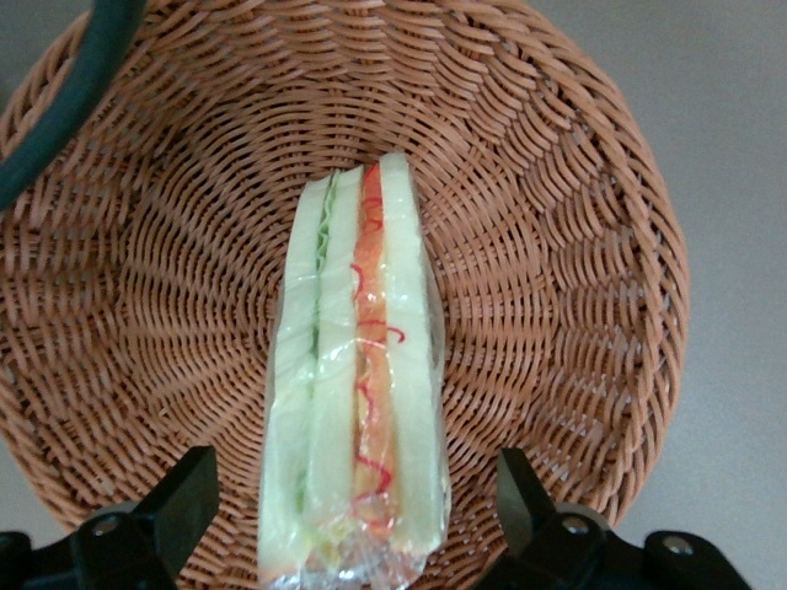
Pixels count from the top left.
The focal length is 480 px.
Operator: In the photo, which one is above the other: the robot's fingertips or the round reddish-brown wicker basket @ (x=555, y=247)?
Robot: the round reddish-brown wicker basket @ (x=555, y=247)
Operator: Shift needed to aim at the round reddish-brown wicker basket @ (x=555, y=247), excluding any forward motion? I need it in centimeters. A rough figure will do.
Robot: right: 8; up: 7
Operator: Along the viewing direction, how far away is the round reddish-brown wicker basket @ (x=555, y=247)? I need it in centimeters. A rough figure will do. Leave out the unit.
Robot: 22
